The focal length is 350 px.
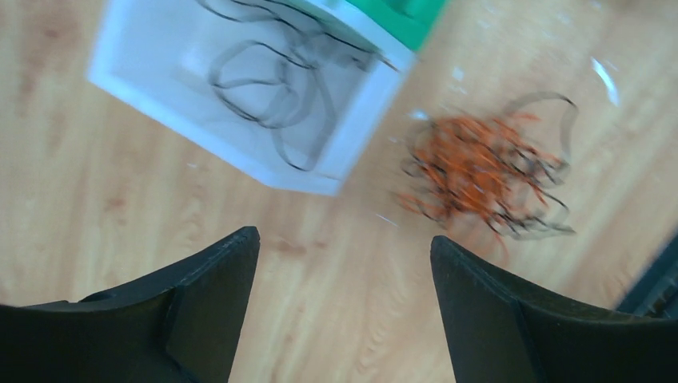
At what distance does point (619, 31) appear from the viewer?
0.795 ft

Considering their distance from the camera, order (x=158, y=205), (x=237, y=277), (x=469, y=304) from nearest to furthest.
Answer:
(x=469, y=304)
(x=237, y=277)
(x=158, y=205)

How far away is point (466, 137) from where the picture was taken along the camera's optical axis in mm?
277

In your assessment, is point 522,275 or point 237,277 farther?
point 522,275

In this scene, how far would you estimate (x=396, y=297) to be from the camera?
0.326 metres

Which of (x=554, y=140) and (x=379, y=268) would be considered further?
(x=379, y=268)

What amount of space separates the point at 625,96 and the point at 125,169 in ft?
1.408

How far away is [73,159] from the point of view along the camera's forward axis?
33.3 centimetres

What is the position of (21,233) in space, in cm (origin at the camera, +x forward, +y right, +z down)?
(36.7, -34.8, 4.1)

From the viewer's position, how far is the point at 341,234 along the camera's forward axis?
316mm

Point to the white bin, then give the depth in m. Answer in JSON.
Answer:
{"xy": [145, 72], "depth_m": 0.231}

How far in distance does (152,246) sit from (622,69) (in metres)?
0.436

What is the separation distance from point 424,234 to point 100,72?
0.886 feet

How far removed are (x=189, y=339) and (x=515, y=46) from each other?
10.95 inches

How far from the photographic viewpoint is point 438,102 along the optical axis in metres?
0.273

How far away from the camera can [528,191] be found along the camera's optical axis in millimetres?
282

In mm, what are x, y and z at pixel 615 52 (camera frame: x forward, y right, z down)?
(246, 195, -103)

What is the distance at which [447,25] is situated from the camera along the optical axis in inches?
10.10
